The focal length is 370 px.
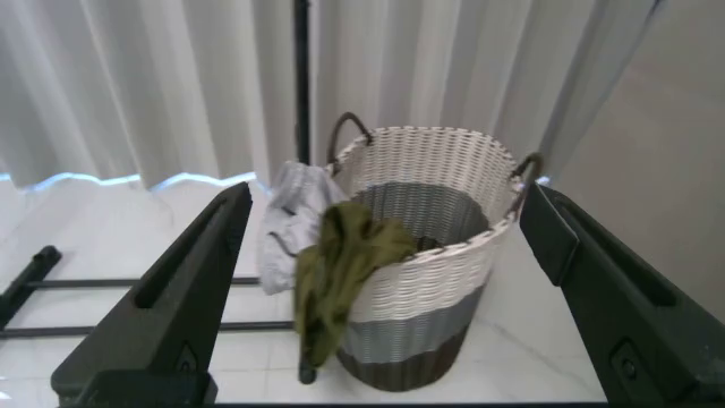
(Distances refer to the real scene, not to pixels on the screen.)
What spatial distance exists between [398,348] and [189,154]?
41.80 inches

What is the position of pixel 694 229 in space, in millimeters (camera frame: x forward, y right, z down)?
(851, 790, 58)

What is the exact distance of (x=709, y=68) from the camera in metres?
0.848

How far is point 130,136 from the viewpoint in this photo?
1.197 metres

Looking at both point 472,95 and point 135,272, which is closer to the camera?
point 135,272

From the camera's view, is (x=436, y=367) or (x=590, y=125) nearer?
(x=436, y=367)

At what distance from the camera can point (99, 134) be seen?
4.041 ft

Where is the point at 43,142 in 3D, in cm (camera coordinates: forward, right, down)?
(124.0, -108.4, -21.4)

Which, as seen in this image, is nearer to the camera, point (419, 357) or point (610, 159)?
point (419, 357)

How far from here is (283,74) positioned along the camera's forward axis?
45.01 inches

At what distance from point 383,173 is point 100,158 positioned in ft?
3.503

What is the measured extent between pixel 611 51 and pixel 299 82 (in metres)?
1.152

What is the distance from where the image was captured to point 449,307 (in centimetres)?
58.3

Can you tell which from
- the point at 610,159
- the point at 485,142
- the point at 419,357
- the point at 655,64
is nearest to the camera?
the point at 419,357

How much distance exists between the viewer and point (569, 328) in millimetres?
957

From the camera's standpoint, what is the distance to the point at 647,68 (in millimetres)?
998

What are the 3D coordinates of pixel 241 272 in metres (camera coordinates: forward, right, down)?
(1.018, -0.328, 0.188)

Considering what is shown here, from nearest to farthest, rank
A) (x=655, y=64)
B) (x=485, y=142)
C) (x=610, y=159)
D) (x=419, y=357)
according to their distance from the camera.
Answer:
(x=419, y=357) → (x=485, y=142) → (x=655, y=64) → (x=610, y=159)

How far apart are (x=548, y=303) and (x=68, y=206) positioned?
1509 mm

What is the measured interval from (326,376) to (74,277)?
729 millimetres

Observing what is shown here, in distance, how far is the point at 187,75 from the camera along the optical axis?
1.145 meters

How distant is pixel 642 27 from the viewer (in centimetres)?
116.2

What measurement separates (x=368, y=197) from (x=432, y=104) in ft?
1.799
